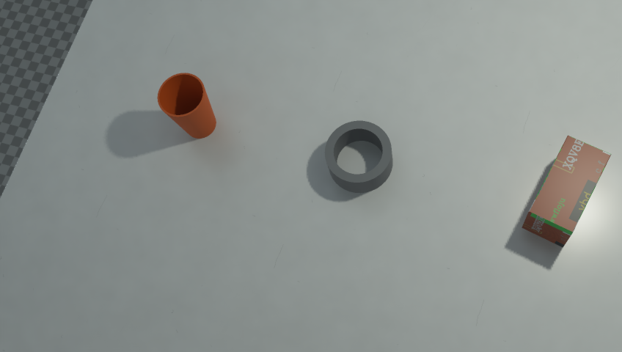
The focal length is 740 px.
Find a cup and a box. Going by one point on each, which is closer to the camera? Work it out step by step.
Cup: pixel (184, 100), depth ≈ 121.9 cm
Box: pixel (565, 191), depth ≈ 104.0 cm
Depths: 104.0 < 121.9
Closer to the camera: box
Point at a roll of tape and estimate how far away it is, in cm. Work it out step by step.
Pixel: (350, 136)
Edge pixels: (359, 121), (359, 192)
Size in pixels = 192 - 121 = 71 px
Actual size ≈ 11.1 cm
Distance = focal length · actual size / size in pixels = 740 · 11.1 / 71 = 115.7 cm
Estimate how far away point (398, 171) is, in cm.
117.0
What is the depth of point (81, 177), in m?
1.246
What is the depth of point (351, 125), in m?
1.157
